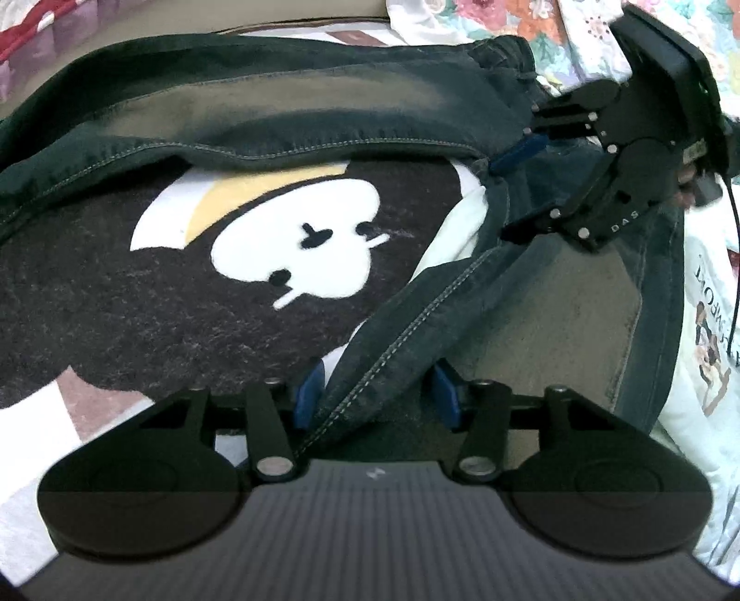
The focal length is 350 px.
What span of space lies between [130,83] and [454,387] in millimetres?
333

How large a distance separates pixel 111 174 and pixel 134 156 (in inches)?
0.90

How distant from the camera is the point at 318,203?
0.233m

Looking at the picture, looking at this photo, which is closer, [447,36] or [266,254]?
[266,254]

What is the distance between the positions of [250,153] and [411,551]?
0.815 ft

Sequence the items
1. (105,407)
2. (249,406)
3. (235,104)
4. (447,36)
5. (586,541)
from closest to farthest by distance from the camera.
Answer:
1. (586,541)
2. (249,406)
3. (105,407)
4. (235,104)
5. (447,36)

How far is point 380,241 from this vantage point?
23.1 cm

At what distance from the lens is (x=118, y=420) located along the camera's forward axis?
0.438 ft

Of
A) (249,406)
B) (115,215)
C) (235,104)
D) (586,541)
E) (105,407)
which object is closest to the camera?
(586,541)

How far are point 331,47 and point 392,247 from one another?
11.03 inches

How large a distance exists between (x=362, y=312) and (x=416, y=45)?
416 mm

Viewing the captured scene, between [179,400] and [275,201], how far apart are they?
16.6 centimetres

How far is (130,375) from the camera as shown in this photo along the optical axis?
0.481 ft

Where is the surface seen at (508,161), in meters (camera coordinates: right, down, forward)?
(0.119, -0.116, 0.286)

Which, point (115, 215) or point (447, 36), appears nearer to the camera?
point (115, 215)

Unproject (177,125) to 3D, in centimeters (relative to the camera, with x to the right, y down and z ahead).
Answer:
(-15.6, -12.8, 22.0)

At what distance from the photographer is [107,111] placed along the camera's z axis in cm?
20.2

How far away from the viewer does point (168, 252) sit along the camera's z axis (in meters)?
0.184

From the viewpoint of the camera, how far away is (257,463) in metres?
0.062

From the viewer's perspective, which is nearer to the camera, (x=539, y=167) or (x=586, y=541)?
(x=586, y=541)

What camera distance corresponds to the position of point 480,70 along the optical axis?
1.341 ft

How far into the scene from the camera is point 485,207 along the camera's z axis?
0.274 meters

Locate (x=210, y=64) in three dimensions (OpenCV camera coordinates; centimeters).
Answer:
(-15.5, -21.1, 25.0)
